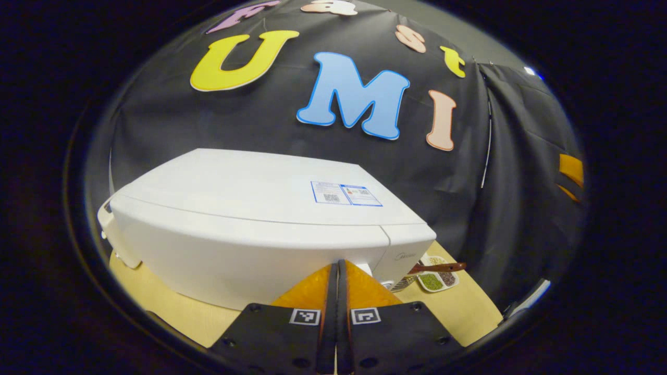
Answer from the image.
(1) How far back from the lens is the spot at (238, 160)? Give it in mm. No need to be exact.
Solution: 262
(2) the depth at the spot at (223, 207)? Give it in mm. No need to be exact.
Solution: 134
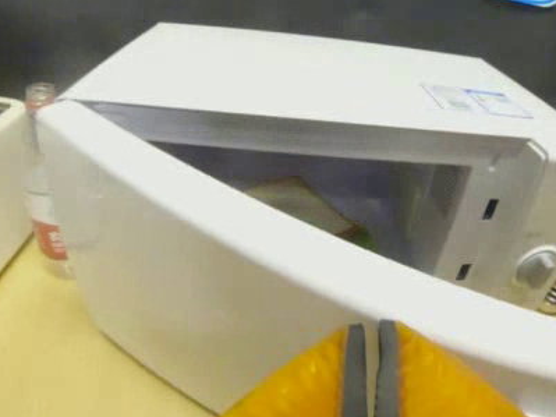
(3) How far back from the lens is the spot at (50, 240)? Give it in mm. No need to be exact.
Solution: 459
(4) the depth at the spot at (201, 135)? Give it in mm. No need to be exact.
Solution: 308
